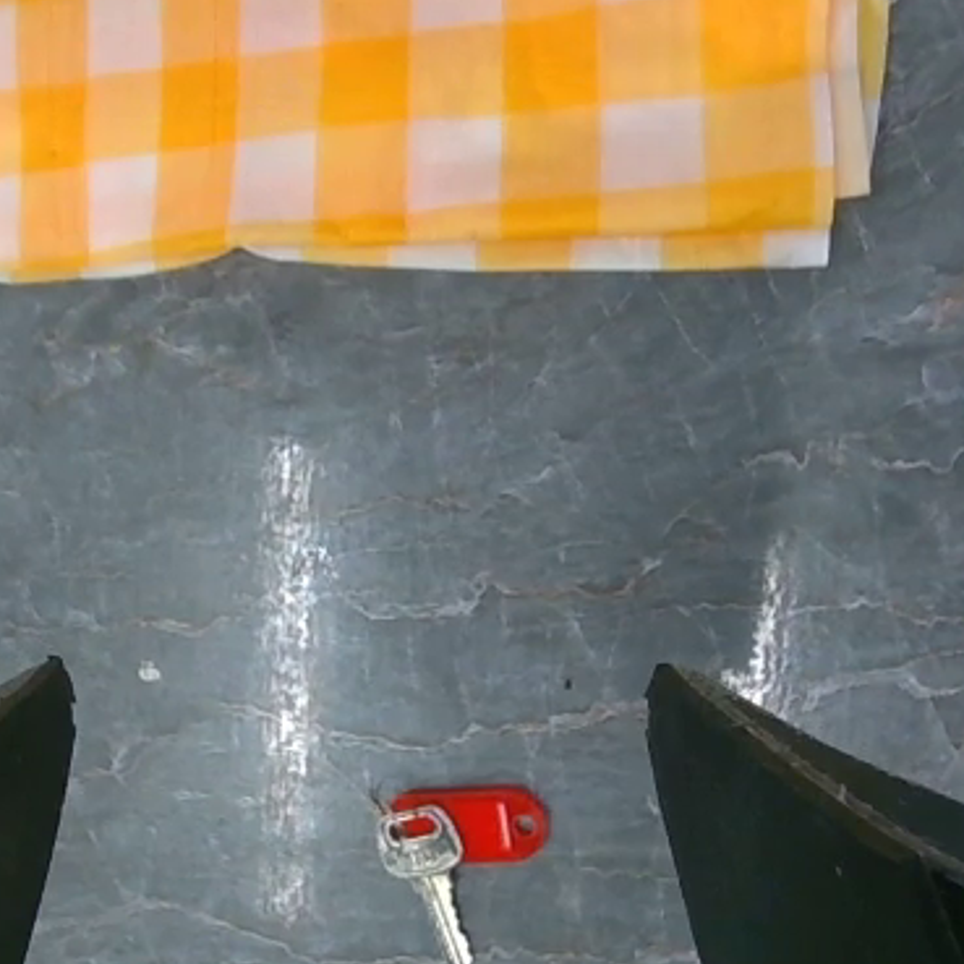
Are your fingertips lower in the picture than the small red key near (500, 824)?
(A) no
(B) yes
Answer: (A)
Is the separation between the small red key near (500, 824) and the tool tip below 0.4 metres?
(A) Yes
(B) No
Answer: (A)
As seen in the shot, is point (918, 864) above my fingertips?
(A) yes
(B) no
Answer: (B)
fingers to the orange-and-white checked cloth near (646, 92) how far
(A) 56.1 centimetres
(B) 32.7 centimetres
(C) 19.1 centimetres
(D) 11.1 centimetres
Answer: (C)
